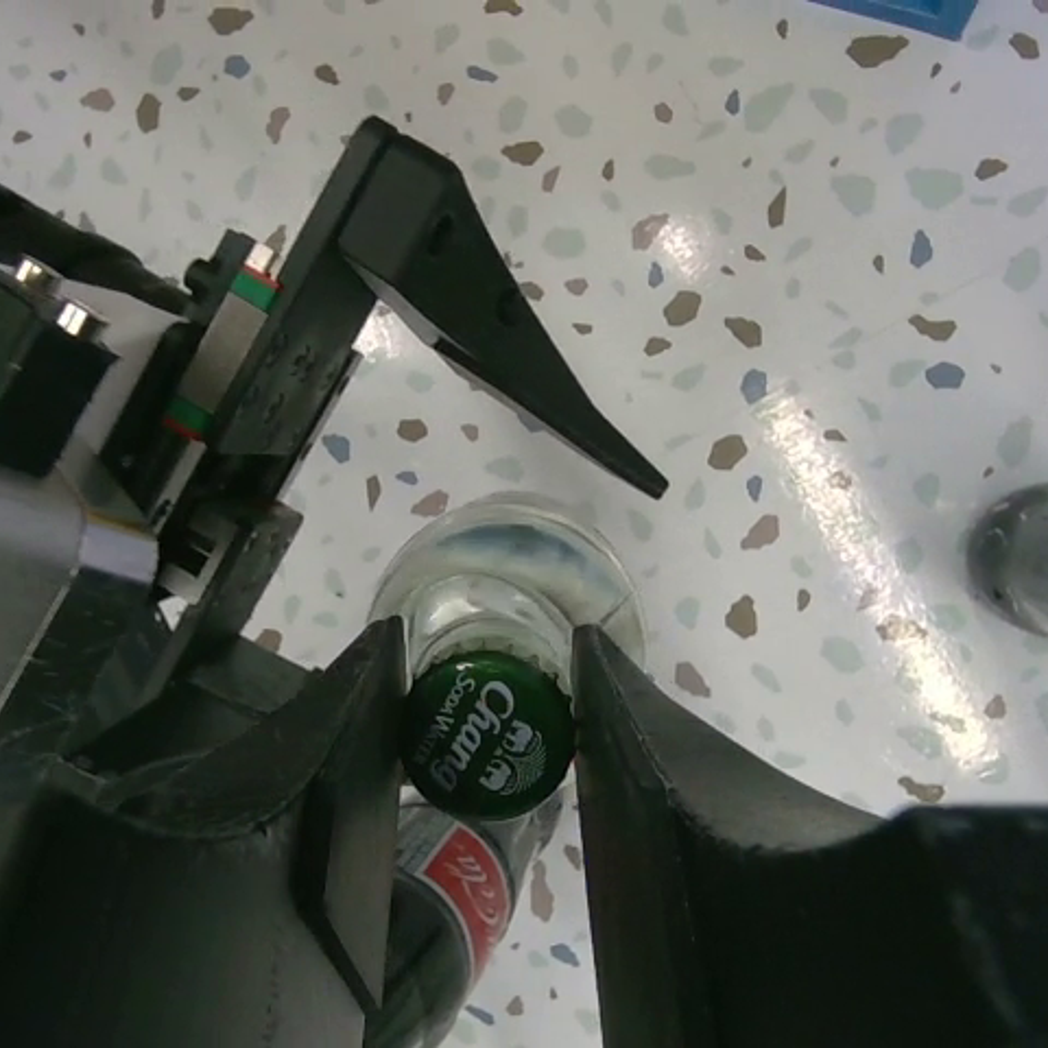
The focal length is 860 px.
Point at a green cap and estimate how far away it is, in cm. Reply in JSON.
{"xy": [487, 719], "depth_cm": 13.0}
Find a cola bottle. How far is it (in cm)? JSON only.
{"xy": [463, 872], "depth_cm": 28.4}
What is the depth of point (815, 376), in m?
0.391
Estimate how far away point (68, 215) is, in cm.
48.6
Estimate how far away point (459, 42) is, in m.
0.425
